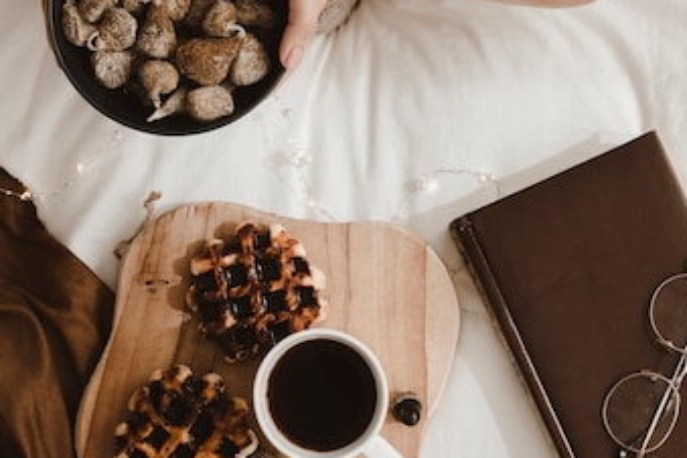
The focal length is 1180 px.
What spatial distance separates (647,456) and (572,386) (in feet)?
0.25

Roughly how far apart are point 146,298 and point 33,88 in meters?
0.20

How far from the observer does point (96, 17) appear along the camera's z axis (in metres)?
0.76

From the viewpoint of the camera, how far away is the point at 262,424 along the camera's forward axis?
0.83m

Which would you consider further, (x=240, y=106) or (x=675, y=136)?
(x=675, y=136)

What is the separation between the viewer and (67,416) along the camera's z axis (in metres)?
0.91

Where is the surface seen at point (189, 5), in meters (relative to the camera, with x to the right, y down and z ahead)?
(-0.10, -0.15, 0.76)

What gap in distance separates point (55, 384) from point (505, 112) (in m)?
0.42

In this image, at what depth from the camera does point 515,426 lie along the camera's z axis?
3.06 ft

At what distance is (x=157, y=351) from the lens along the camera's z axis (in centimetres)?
91

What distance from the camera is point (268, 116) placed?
968 mm

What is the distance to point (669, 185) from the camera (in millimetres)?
913

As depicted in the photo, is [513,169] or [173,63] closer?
[173,63]

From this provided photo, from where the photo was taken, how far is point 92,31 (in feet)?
2.49

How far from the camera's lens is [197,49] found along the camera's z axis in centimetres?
76

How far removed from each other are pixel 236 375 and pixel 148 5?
30 cm

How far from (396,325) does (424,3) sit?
0.89 ft

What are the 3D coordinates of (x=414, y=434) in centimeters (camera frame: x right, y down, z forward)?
(5, 16, 90)

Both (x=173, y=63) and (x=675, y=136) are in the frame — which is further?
(x=675, y=136)

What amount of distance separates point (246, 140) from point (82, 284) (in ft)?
0.57

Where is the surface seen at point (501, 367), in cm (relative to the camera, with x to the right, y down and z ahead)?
(13, 11, 94)
